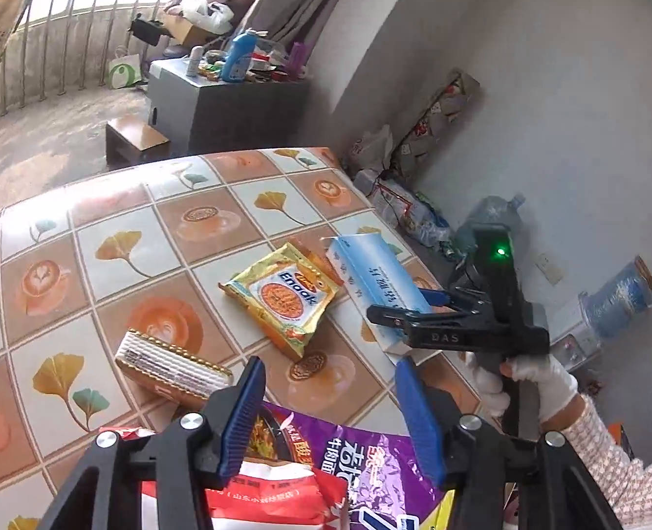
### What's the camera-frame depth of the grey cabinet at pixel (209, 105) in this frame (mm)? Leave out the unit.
810

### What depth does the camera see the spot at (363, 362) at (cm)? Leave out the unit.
28.0

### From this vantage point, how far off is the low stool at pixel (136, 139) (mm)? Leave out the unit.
806

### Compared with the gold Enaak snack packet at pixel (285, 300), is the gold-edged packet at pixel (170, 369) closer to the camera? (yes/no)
Yes.

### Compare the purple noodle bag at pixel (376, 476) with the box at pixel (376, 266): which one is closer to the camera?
purple noodle bag

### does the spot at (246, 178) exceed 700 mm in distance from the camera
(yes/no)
No.

